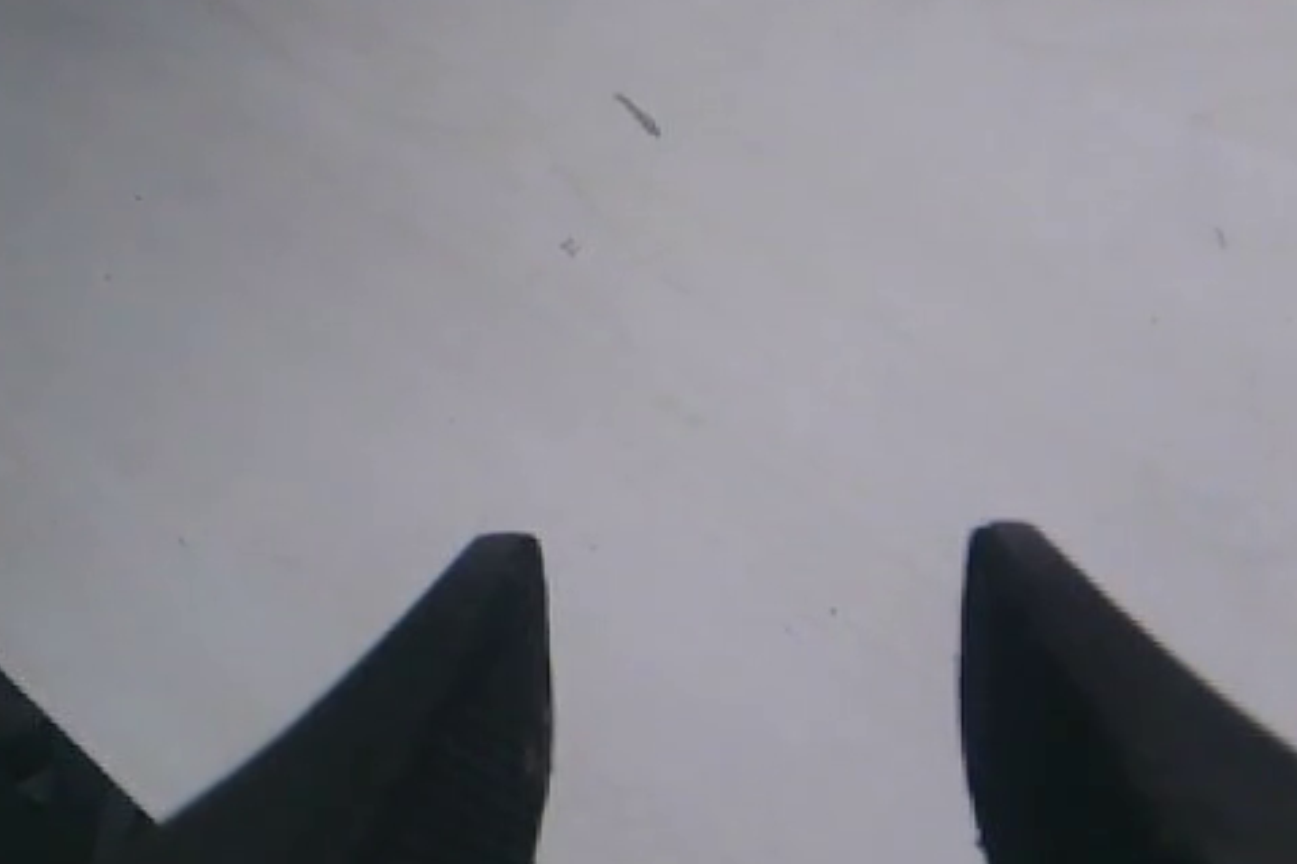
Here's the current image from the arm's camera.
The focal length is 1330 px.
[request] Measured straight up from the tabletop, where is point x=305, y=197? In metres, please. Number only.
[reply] 0.000
